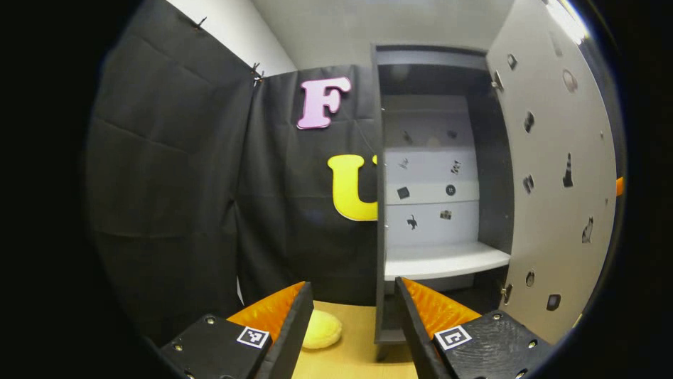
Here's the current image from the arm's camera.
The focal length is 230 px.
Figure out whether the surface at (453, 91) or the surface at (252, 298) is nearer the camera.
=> The surface at (453, 91) is closer to the camera.
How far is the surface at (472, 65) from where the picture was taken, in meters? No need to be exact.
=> 0.46 meters.
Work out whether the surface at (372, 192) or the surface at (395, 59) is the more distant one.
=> The surface at (372, 192) is further.
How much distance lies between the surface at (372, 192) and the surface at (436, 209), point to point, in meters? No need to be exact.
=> About 0.32 meters apart.
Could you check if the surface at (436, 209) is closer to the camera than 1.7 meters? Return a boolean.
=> True
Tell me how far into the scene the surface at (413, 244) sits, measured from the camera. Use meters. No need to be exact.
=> Its depth is about 0.74 meters.
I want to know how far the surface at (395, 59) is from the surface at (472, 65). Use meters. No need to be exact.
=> Estimated: 0.23 meters.
